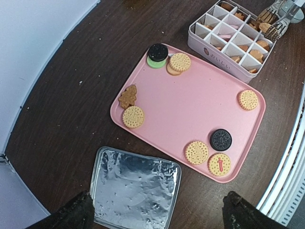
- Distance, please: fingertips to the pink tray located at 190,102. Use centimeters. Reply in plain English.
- Measured from the fingertips, the pink tray located at 190,102 is 26.9cm away.
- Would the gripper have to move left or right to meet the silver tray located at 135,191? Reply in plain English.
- The silver tray located at 135,191 lies to the gripper's left.
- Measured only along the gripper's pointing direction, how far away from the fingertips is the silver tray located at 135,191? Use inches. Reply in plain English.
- Only counting the approach direction, the silver tray located at 135,191 is forward of the fingertip plane by 6.4in.
